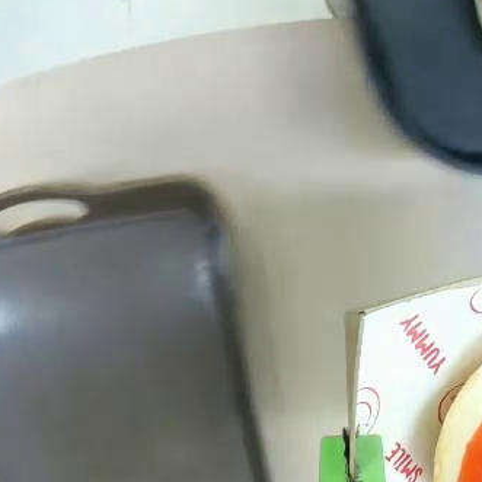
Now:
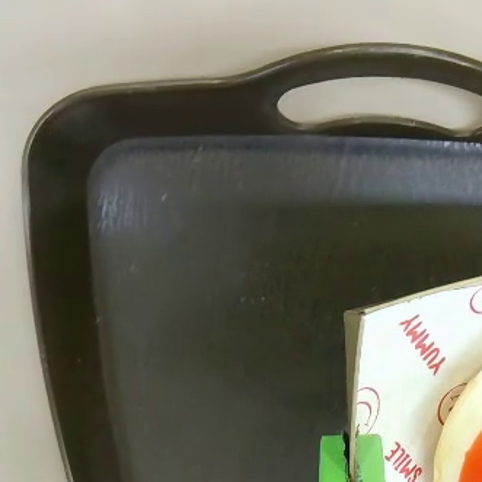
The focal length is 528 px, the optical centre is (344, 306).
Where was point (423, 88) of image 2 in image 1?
[55, 199]
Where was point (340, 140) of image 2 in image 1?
[23, 238]
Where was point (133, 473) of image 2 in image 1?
out of view
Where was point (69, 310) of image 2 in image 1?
out of view
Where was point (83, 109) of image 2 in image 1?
out of view
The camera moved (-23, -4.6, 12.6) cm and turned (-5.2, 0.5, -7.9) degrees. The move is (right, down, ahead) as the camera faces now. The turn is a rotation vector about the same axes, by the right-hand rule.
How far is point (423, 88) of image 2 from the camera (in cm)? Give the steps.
Same point in image 1: (55, 199)
Lens distortion: too large to triangulate
Estimated depth ~ 20.2 cm
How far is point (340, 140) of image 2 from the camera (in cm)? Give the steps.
Same point in image 1: (23, 238)
Lens distortion: too large to triangulate
Estimated depth ~ 20.8 cm
